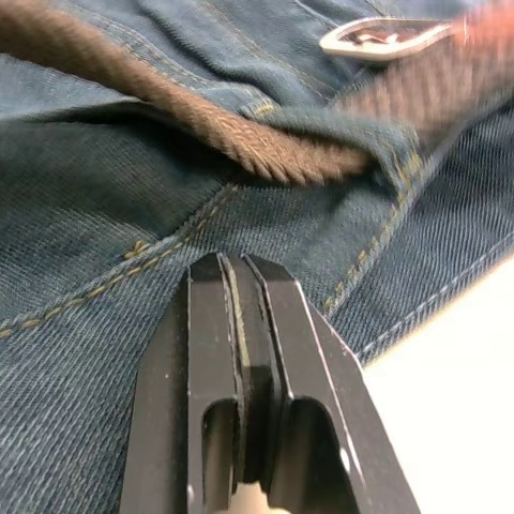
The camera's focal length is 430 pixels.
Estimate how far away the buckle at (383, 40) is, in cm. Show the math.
Physical size ≈ 4.2 cm
Edge pixels: (320, 40), (440, 40)
Size in the image = 440 − 320 = 120 px
Depth = focal length × physical size ÷ size in the image = 430 × 4.2 ÷ 120 = 15.1 cm
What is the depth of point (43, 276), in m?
0.09
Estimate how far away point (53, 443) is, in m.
0.07
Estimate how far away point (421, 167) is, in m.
0.11
